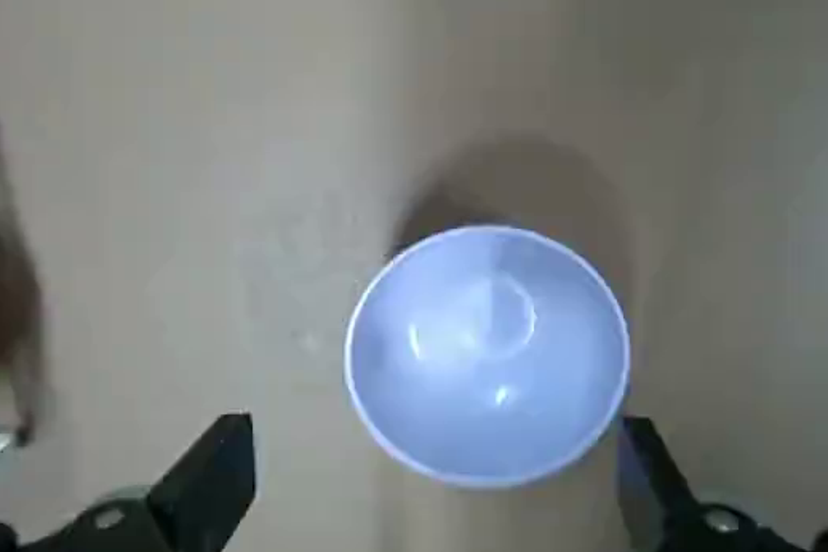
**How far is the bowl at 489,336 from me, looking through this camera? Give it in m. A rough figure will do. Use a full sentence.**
From where the picture was taken, the bowl at 489,336 is about 0.34 m away.

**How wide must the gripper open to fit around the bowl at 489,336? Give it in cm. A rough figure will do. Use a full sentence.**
The bowl at 489,336 is approximately 13 cm in width.

